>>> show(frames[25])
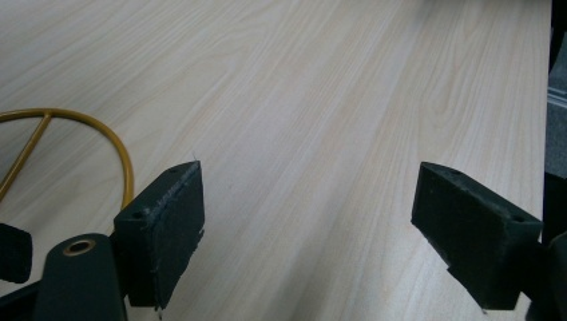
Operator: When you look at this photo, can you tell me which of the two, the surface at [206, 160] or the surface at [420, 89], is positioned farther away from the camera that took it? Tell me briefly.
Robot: It would be the surface at [420, 89].
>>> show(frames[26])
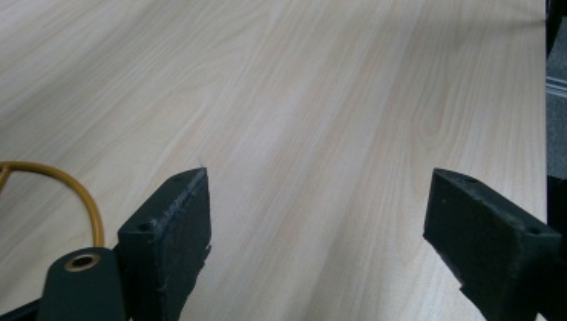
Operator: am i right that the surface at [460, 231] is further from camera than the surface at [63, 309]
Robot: Yes
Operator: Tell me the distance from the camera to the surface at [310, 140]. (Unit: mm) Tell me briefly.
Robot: Around 223 mm.
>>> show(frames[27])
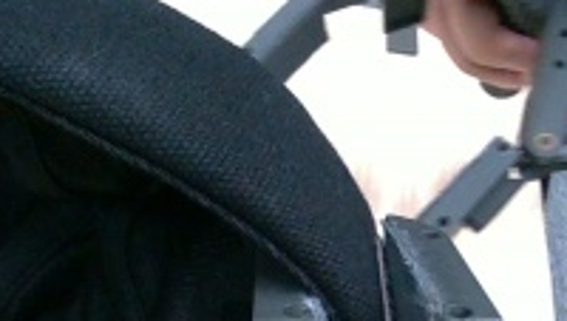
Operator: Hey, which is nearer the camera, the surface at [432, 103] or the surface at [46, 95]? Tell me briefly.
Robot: It's the surface at [46, 95].
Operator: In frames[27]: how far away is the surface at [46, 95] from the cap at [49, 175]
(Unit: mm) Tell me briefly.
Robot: 126 mm or so.
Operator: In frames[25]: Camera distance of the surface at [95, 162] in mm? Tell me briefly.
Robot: I'd estimate 184 mm.
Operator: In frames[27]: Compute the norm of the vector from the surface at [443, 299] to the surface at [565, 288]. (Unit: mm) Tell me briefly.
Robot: It comes to 1142 mm.
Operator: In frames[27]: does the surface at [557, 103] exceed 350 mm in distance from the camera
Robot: No
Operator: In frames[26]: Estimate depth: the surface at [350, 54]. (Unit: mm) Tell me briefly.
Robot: Approximately 275 mm.
